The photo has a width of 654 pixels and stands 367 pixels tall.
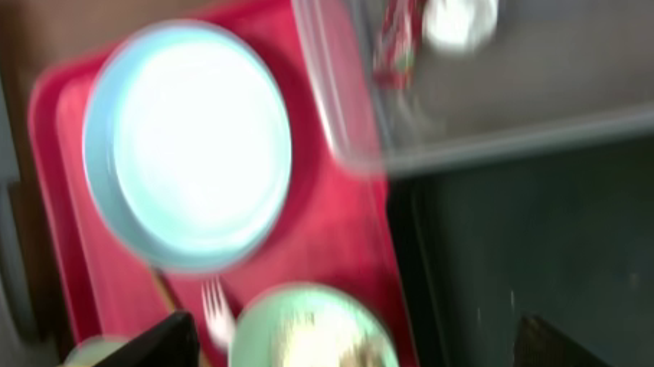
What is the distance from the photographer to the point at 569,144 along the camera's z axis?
0.281 meters

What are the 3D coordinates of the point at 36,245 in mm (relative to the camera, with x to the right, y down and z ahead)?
(-268, 57, 448)

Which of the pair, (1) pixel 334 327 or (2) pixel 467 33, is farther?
(1) pixel 334 327

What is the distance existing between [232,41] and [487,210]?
0.689ft

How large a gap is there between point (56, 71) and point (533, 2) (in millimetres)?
378

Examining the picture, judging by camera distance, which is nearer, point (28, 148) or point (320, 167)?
point (320, 167)

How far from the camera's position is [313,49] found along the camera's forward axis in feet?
0.753

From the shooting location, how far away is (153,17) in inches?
15.08

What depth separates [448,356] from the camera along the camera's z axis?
1.055 ft

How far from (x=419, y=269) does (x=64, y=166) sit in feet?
1.062

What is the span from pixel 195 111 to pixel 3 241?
22.5 cm

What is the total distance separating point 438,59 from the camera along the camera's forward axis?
0.998ft

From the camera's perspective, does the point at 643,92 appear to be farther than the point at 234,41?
No

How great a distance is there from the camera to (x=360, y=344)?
12.87 inches

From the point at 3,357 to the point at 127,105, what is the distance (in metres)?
0.237

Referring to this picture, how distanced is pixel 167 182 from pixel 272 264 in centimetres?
11.0

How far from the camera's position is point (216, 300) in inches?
14.79

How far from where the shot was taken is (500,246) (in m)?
0.302

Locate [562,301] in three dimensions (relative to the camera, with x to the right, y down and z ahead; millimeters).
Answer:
(151, 75, 292)

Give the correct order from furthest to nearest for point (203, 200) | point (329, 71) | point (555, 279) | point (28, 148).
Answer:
point (28, 148) → point (203, 200) → point (555, 279) → point (329, 71)

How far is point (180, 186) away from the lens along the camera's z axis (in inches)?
14.98

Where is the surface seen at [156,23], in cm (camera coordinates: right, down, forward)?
(-13.8, -13.0, 38.3)

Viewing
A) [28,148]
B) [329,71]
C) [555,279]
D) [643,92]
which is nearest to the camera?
[329,71]
